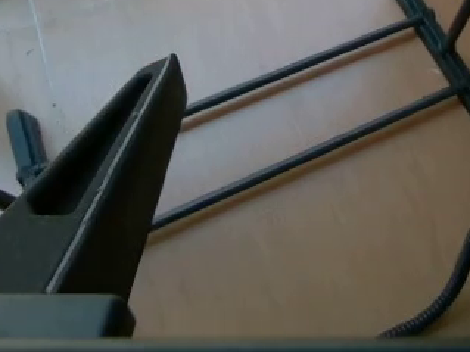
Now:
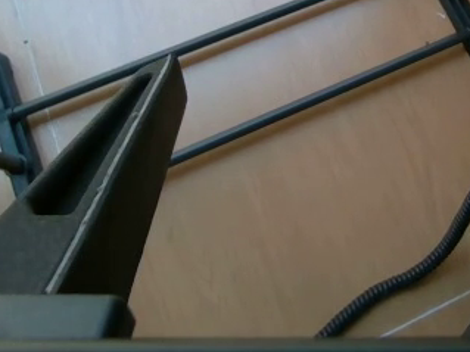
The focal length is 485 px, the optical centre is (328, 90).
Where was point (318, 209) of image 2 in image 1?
[326, 256]
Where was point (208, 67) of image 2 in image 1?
[220, 124]
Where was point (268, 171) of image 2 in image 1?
[277, 220]
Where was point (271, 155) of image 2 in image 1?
[279, 204]
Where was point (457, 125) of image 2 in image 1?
[456, 173]
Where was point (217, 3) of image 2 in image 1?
[228, 66]
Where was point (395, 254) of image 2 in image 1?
[402, 299]
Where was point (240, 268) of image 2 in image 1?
[250, 316]
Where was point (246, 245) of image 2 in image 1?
[256, 292]
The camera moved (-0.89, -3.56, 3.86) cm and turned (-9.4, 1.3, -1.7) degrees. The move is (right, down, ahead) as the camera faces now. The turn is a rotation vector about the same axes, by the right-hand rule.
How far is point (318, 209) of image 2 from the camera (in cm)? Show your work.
In image 1: (326, 256)
Lens distortion: small
Without the rotation = (326, 256) rotated by (9.4, -1.3, 1.7) degrees = (312, 171)
Parallax in y = 171 - 209 = -38 px
Pixels from centre = 171 - 90 = 81 px
Depth = (focal length * move down - pixels from centre * move ahead) / parallax = (485 * (-3.56) - 81 * 3.86) / (-38) = (-1726.6 - 312.66) / (-38) = -2039.26 / (-38) = 53.7 cm
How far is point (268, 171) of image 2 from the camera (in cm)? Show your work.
In image 1: (277, 220)
Lens distortion: small
Without the rotation = (277, 220) rotated by (9.4, -1.3, 1.7) degrees = (265, 136)
Parallax in y = 136 - 171 = -35 px
Pixels from centre = 136 - 90 = 46 px
Depth = (focal length * move down - pixels from centre * move ahead) / parallax = (485 * (-3.56) - 46 * 3.86) / (-35) = (-1726.6 - 177.56) / (-35) = -1904.16 / (-35) = 54.4 cm
